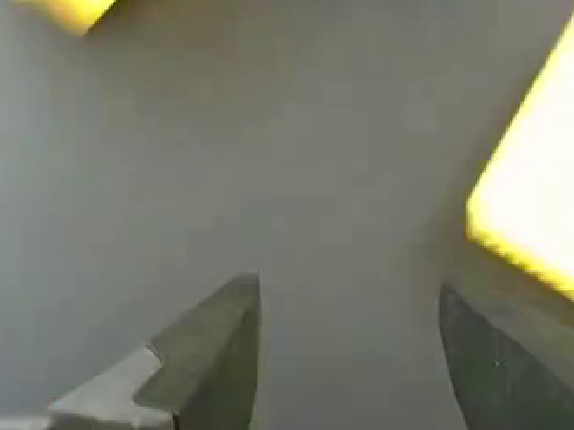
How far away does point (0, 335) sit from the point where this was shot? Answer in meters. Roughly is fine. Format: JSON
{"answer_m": 0.27}
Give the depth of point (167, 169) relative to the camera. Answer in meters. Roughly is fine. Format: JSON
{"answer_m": 0.29}
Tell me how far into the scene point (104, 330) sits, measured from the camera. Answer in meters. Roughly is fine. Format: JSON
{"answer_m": 0.28}
